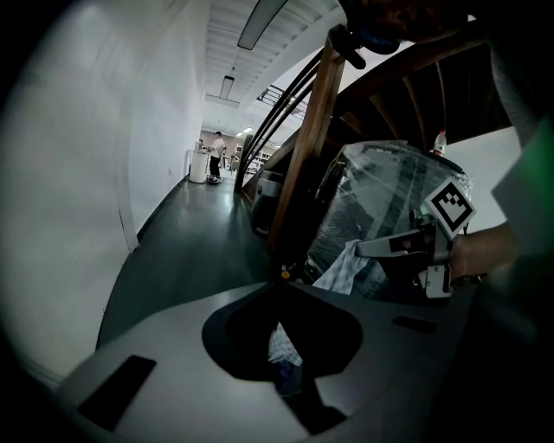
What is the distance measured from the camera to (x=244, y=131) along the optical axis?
5.20 meters

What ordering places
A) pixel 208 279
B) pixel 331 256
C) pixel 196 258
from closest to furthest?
pixel 331 256 < pixel 208 279 < pixel 196 258

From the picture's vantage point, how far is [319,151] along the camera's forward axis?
0.91 metres

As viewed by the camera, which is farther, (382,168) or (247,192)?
(247,192)

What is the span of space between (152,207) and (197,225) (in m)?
0.54

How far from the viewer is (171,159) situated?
5.096 ft

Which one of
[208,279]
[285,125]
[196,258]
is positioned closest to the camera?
[208,279]

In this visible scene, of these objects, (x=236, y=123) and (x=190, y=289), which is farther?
(x=236, y=123)

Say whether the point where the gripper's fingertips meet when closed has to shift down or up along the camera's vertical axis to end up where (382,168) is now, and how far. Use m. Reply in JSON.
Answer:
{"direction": "up", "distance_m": 0.267}

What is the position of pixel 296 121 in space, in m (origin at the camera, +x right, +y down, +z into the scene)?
(0.831, -3.615, 4.169)

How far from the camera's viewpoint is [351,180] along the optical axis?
0.57 meters

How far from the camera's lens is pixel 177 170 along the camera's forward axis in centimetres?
195.4

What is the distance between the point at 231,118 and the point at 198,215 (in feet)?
15.44

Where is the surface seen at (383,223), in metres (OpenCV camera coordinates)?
(0.448, 0.020, 0.443)

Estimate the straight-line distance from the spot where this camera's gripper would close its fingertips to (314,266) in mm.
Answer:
711

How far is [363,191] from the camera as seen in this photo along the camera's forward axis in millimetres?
514

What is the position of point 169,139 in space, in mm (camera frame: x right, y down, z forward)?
(-1334, -1010, 1249)

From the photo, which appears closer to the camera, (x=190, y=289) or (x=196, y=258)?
(x=190, y=289)

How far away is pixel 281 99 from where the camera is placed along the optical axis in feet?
4.27

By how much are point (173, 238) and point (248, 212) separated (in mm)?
1161

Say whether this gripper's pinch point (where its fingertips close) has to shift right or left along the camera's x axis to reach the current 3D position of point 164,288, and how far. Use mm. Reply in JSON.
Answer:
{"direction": "left", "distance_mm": 663}

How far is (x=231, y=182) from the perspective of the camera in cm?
379.1

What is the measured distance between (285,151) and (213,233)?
1162 millimetres

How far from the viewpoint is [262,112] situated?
375.6cm

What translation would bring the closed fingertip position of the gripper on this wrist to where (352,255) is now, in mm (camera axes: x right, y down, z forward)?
(120, 7, 81)

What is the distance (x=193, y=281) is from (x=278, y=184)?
1.07 meters

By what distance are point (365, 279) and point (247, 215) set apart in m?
1.65
